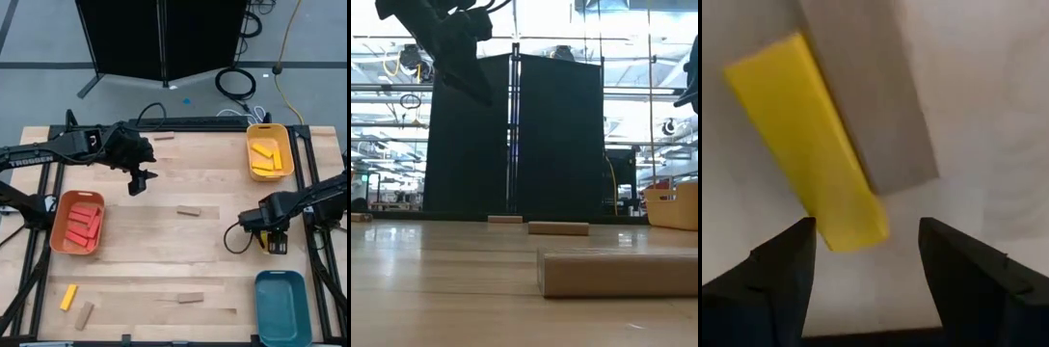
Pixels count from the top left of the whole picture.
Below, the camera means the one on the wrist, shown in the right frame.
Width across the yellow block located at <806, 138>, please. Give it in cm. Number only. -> 2.1
